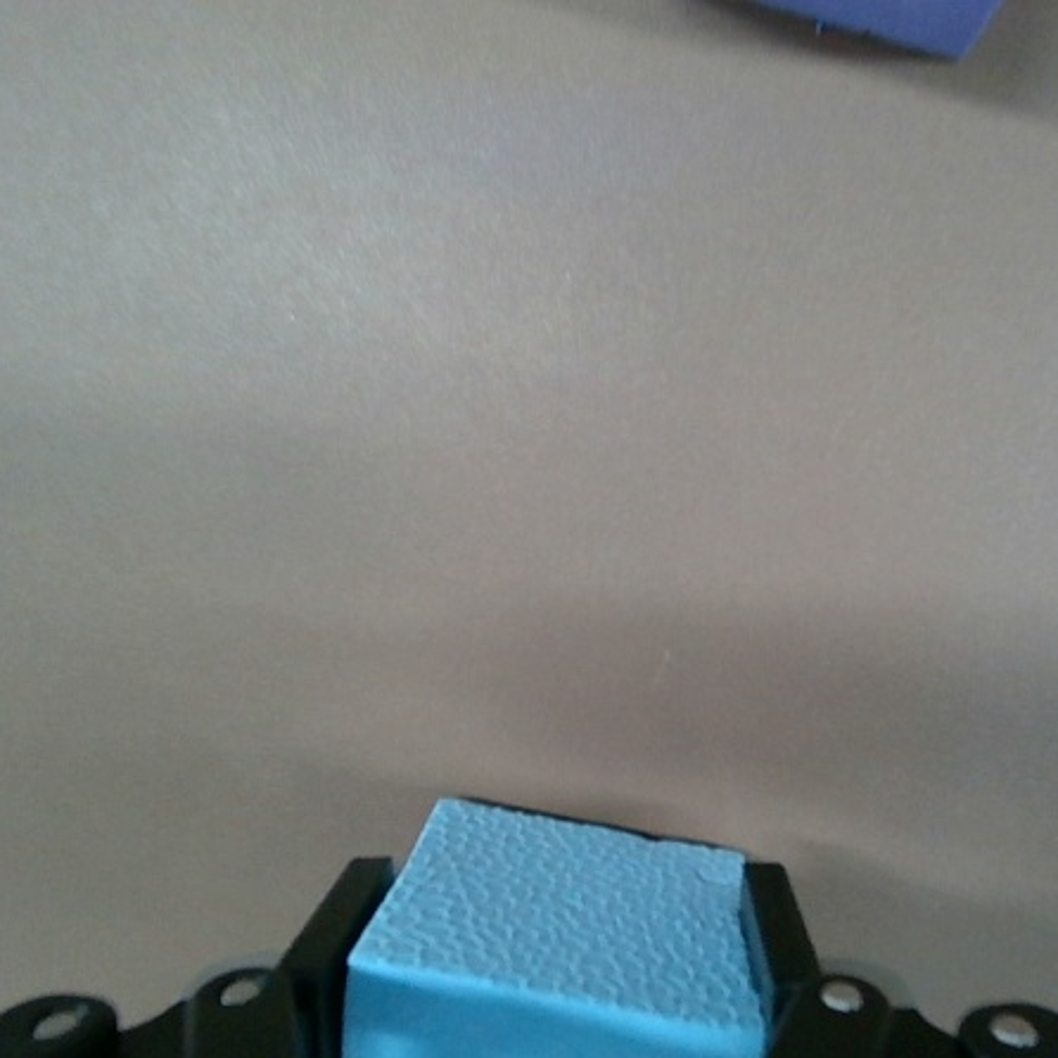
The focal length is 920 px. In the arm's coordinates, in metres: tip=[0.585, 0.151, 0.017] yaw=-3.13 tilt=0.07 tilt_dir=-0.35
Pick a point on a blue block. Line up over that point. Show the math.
Blue block: at (549, 978)
Going straight down, the gripper lands at: (571, 907)
Error right in the picture ~ 0.001 m
Error up in the picture ~ 0.008 m, after correcting for the viewing angle (in raw pixels, the point is below the landing spot)
Picture right, in the arm's axes = (cos(yaw), sin(yaw)) = (cos(-3.13), sin(-3.13)) = (-1.000, -0.012)
Picture up, in the arm's axes = (-sin(yaw), cos(yaw)) = (0.012, -1.000)
Move = error right * picture right + error up * picture up = 0.001 * (-1.000, -0.012) + 0.008 * (0.012, -1.000) = (-0.001, -0.008) m
New position = tip + move = (0.585, 0.151) + (-0.001, -0.008) = (0.584, 0.143) m
Distance to move = sqrt((-0.001)**2 + (-0.008)**2) = 0.008 m
Lined up to begin with (within 0.02 m)? 0.008 < 0.02, so yes
